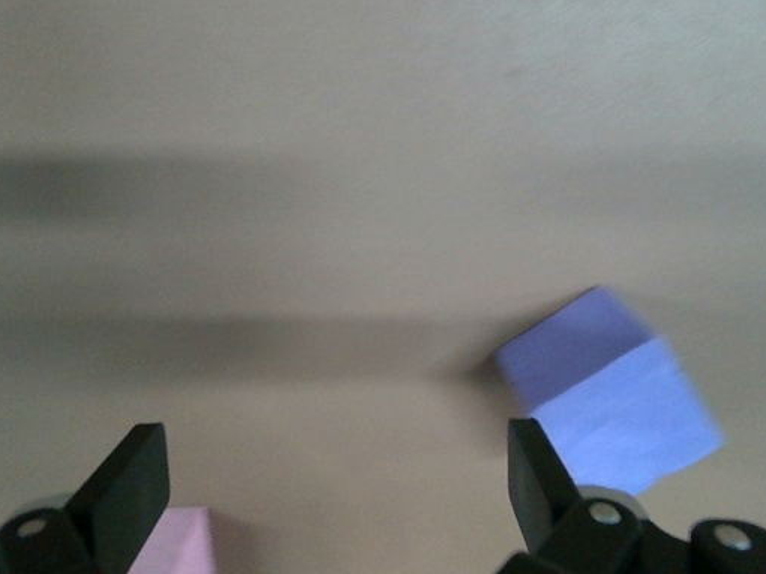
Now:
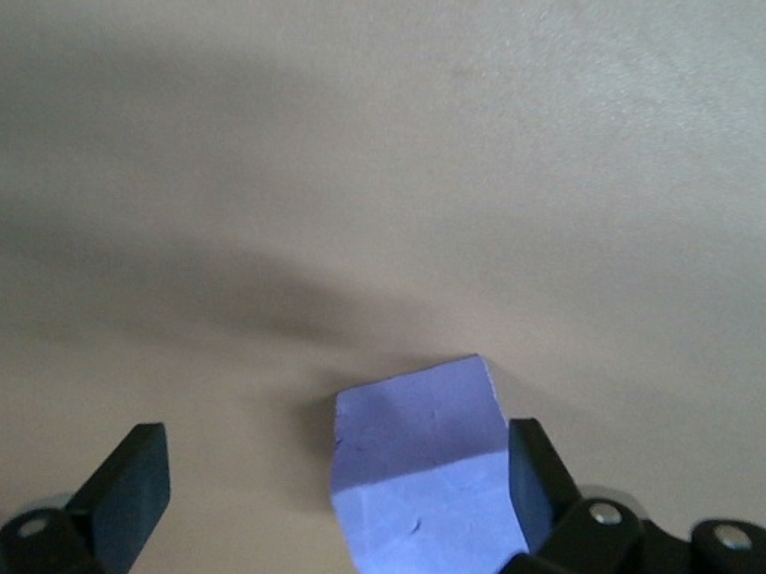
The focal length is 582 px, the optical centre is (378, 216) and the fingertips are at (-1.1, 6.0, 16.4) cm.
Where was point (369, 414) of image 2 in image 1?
[528, 355]
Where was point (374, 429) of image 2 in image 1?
[537, 363]
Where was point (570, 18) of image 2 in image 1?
[586, 3]
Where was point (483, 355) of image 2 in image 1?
[602, 284]
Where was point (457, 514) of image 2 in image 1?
[631, 401]
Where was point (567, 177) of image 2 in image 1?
[622, 123]
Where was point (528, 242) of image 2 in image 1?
[607, 183]
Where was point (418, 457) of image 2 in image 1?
[584, 369]
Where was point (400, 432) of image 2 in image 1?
[560, 358]
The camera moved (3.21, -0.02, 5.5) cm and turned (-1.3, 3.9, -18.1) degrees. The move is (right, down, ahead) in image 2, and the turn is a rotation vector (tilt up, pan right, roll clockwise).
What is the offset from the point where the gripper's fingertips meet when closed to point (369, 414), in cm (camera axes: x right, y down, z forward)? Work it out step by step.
Match in image 1: (528, 355)
Lens distortion: small
Without the rotation = (528, 355) rotated by (1.3, -3.9, 18.1) degrees = (439, 372)
Disparity in x = 439 - 369 = 70 px
Pixels from centre = 439 - 378 = 61 px
Depth = (focal length * move right - pixels from centre * move ahead) / disparity = (582 * 3.21 - 61 * 5.5) / 70 = (1868.22 - 335.5) / 70 = 1532.72 / 70 = 21.9 cm
Right of the camera = (x - centre x) * depth / focal length = (369 - 378) * 21.9 / 582 = -0.3 cm
Down from the camera = (y - centre y) * depth / focal length = (414 - 216) * 21.9 / 582 = 7.5 cm
From the fingertips = (right, down, depth) - fingertips = (-0.3, 7.5, 21.9) - (-1.1, 6.0, 16.4) = (0.8, 1.5, 5.5) cm
Between the fingers? no
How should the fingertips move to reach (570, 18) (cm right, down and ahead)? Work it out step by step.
Match in image 1: (586, 3)
Lens distortion: small
Without the rotation = (586, 3) rotated by (1.3, -3.9, 18.1) degrees = (601, 62)
Disparity in y = 62 - 18 = 44 px
Pixels from centre = 62 - 216 = -154 px
Depth = (focal length * move down - pixels from centre * move ahead) / disparity = (582 * (-0.02) - (-154) * 5.5) / 44 = (-11.64 - (-847)) / 44 = 835.36 / 44 = 19.0 cm
Right of the camera = (x - centre x) * depth / focal length = (570 - 378) * 19.0 / 582 = 6.3 cm
Down from the camera = (y - centre y) * depth / focal length = (18 - 216) * 19.0 / 582 = -6.5 cm
From the fingertips = (right, down, depth) - fingertips = (6.3, -6.5, 19.0) - (-1.1, 6.0, 16.4) = (7.4, -12.5, 2.6) cm
Between the fingers? no
